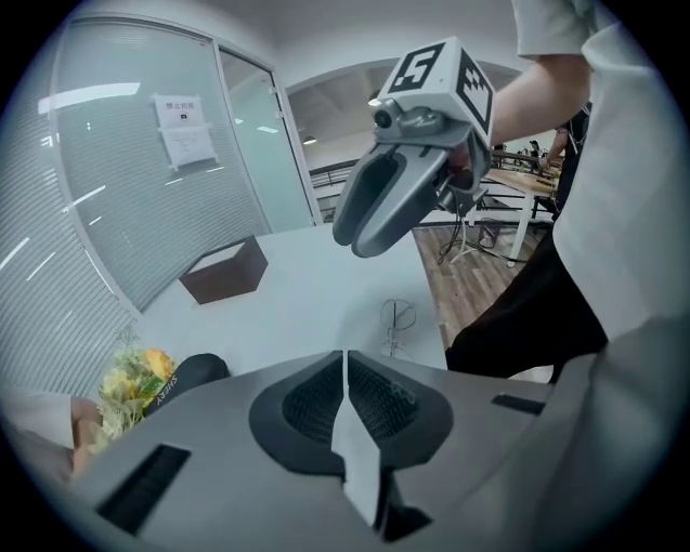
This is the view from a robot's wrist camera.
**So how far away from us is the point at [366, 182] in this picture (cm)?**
15 centimetres.

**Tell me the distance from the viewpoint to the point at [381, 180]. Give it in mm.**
148 millimetres.

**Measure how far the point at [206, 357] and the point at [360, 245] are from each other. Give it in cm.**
25 centimetres.

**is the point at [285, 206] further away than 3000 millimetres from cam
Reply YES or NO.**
NO.

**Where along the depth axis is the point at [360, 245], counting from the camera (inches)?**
5 inches.

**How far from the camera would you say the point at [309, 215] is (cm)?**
220 centimetres.

